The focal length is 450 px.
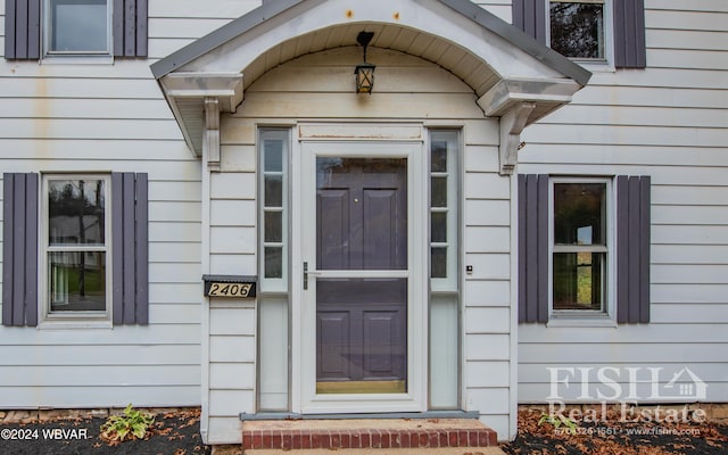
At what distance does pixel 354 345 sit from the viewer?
125 inches

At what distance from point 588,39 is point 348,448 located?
4.09 m

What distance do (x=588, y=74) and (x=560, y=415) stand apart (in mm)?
2835

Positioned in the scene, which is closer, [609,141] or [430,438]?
[430,438]

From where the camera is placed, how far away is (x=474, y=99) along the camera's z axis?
3154 mm

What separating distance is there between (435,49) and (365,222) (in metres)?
1.24

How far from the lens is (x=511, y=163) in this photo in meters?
3.11

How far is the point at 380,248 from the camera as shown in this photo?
10.5ft

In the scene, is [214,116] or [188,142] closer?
[214,116]

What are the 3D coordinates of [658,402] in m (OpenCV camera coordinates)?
(2.65, 1.57, 4.09)

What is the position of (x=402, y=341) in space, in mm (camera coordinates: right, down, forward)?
(266, 799, 3172)

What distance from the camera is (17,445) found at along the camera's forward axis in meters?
3.38

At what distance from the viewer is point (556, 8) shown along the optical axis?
4234 mm

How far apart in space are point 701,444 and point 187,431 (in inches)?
159

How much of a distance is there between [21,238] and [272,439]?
9.10 feet

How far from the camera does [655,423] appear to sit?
155 inches

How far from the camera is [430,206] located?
316 cm

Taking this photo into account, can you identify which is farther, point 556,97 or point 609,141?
point 609,141

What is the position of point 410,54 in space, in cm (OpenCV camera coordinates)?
(32, -120, 313)

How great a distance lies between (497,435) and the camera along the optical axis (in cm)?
306

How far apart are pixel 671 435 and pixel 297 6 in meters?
4.32
